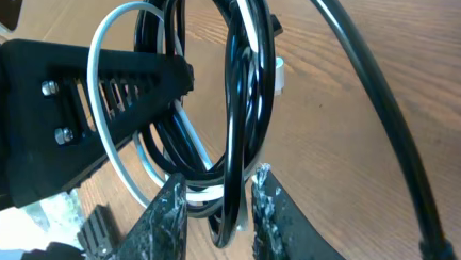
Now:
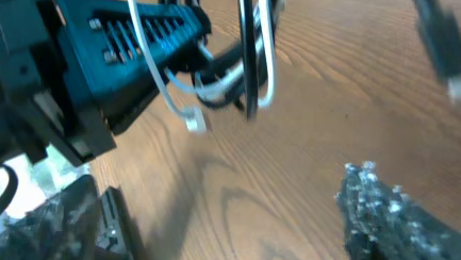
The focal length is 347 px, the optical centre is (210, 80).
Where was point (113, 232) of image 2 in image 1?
[104, 251]
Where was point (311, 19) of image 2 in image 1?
[278, 15]
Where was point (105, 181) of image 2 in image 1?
[93, 201]
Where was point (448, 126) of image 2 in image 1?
[416, 104]
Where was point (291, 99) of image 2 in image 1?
hidden
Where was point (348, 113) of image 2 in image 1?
[322, 103]
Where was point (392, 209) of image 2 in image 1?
on the gripper
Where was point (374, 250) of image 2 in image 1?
on the gripper
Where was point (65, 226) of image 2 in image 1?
on the gripper
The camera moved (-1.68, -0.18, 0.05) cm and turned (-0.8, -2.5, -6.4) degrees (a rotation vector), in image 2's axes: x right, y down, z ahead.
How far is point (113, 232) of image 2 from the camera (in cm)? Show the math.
Same point in image 1: (104, 251)
Lens distortion: small
With the camera's turn undone = (104, 251) rotated by (0.8, 2.5, 6.4) degrees = (103, 231)
Parallax in x = 103 - 113 = -10 px
Pixels from centre = 103 - 210 = -107 px
Depth = (focal length * move right - pixels from centre * move ahead) / parallax = (347 * (-1.68) - (-107) * 0.05) / (-10) = (-582.96 - (-5.35)) / (-10) = -577.61 / (-10) = 57.8 cm
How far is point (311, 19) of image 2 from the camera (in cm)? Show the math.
Same point in image 1: (278, 15)
Lens distortion: small
With the camera's turn undone = (278, 15) rotated by (0.8, 2.5, 6.4) degrees = (301, 18)
Parallax in x = 301 - 311 = -10 px
Pixels from centre = 301 - 210 = 91 px
Depth = (focal length * move right - pixels from centre * move ahead) / parallax = (347 * (-1.68) - 91 * 0.05) / (-10) = (-582.96 - 4.55) / (-10) = -587.51 / (-10) = 58.8 cm
